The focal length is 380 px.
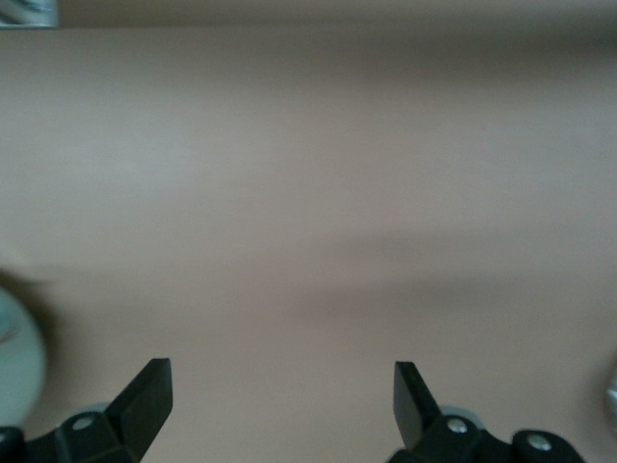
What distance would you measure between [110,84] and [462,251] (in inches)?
20.54

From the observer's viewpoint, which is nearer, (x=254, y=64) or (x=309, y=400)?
(x=254, y=64)

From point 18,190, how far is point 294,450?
0.53 metres

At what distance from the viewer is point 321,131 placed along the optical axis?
1.656 ft

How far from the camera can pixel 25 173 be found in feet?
1.63

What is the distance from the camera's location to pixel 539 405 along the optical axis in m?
0.56

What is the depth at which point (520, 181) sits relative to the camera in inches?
20.60

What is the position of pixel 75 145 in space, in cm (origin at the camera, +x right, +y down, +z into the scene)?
(-30.5, -11.2, 49.5)

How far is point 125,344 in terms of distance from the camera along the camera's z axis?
0.53m

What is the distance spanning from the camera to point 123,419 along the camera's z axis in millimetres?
113

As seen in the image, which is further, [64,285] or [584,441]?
[584,441]

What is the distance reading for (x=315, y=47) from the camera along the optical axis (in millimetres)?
492

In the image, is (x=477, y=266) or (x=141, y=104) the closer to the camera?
(x=141, y=104)

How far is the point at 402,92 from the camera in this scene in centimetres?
50.3

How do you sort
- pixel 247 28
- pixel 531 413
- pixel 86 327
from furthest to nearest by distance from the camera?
pixel 531 413
pixel 86 327
pixel 247 28

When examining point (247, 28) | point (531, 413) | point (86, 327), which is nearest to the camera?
point (247, 28)

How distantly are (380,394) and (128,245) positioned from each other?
1.355 feet

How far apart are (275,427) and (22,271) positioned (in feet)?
1.35

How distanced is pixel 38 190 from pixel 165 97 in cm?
20.9

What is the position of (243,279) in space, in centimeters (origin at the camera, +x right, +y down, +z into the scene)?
(-8.9, 6.6, 52.4)

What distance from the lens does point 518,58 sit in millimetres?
504

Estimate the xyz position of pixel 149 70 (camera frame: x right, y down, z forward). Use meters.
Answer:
(-0.204, -0.208, 0.487)

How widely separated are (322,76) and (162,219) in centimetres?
28.5
